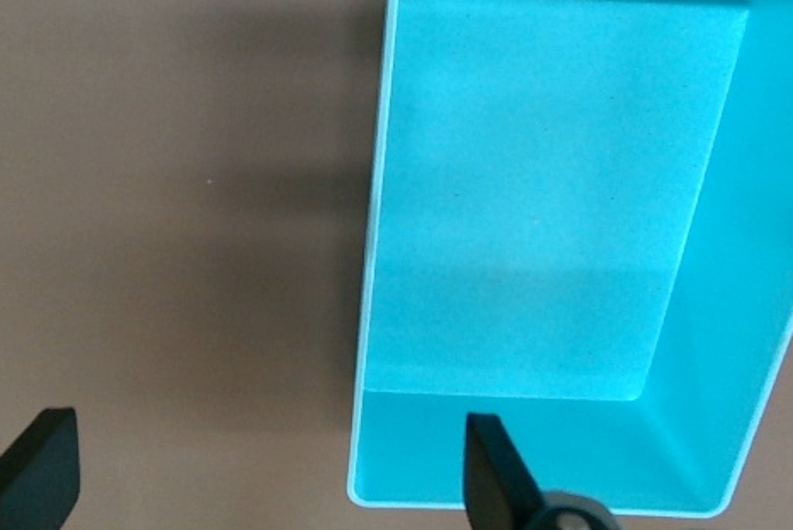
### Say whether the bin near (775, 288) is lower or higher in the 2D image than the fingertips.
higher

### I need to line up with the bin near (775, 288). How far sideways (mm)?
right 270

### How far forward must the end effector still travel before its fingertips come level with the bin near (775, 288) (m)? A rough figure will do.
0.20

